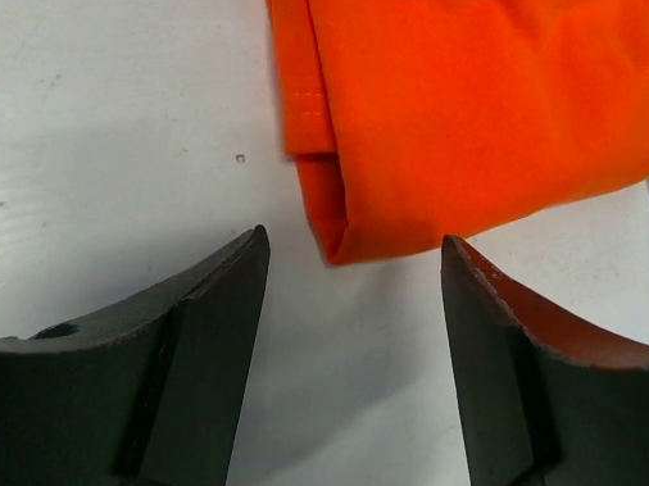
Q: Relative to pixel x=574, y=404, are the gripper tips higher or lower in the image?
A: higher
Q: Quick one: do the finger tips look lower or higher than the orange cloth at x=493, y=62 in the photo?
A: lower
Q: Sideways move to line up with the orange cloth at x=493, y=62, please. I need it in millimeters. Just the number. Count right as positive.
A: 51
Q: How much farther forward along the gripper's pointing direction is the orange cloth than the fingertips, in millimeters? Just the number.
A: 76
